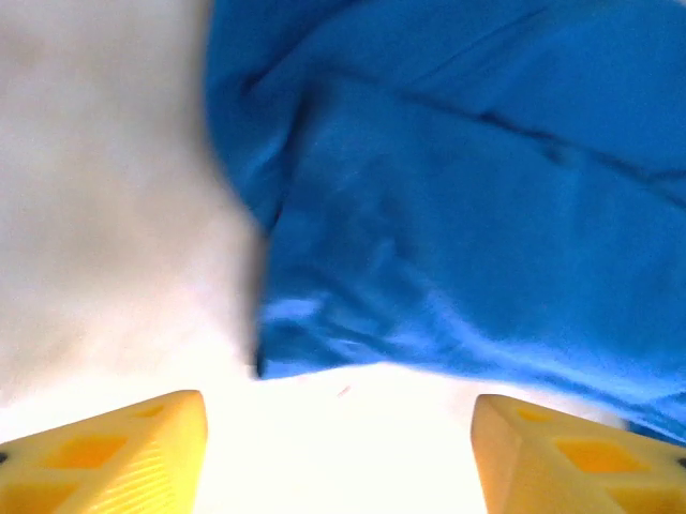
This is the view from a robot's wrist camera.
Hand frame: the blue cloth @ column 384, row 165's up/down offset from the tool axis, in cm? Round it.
A correction of 4 cm up.

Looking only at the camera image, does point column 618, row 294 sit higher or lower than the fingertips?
Point column 618, row 294 is higher in the camera image.

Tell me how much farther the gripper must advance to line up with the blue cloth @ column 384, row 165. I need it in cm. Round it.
8 cm.

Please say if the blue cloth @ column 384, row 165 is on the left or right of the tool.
Easy: right.

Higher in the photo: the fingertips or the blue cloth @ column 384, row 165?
The blue cloth @ column 384, row 165 is higher in the photo.

